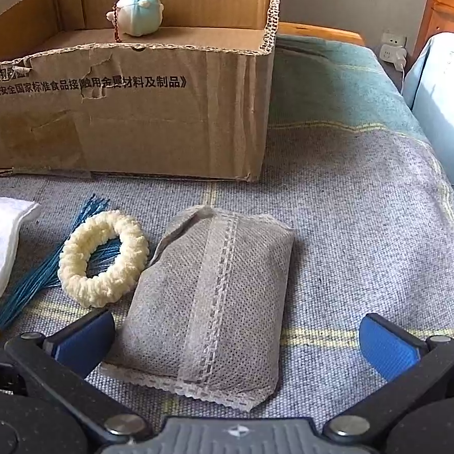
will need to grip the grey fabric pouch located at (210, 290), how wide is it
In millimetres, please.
59 millimetres.

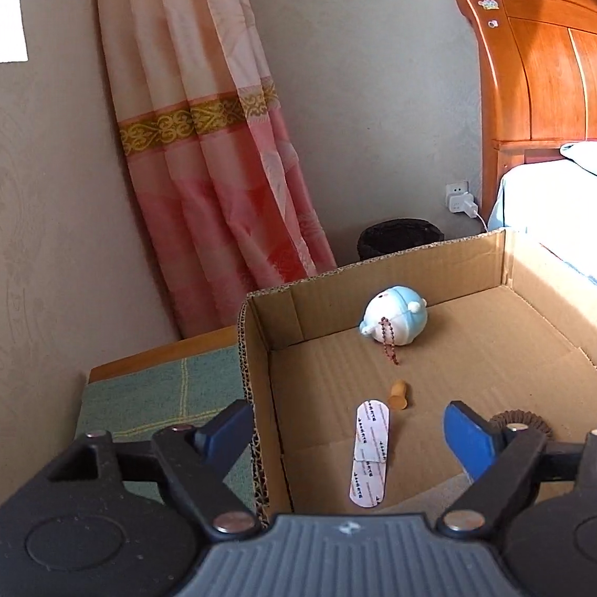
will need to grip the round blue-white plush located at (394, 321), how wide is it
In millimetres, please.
49 millimetres.

